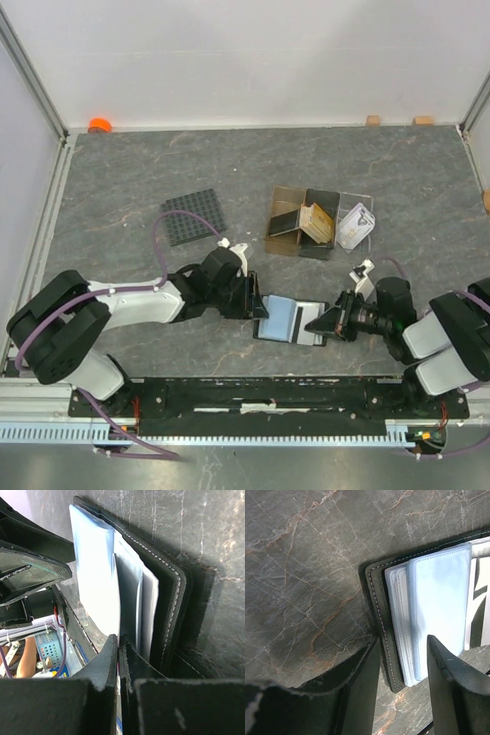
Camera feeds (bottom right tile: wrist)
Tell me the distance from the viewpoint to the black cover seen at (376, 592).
13.5 centimeters.
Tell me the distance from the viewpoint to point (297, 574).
11.8 centimeters.
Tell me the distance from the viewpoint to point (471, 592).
16.6 centimeters.
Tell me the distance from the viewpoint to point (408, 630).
15.0 centimeters.
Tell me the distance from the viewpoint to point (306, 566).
11.8 centimeters.
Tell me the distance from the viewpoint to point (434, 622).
15.4 centimeters.
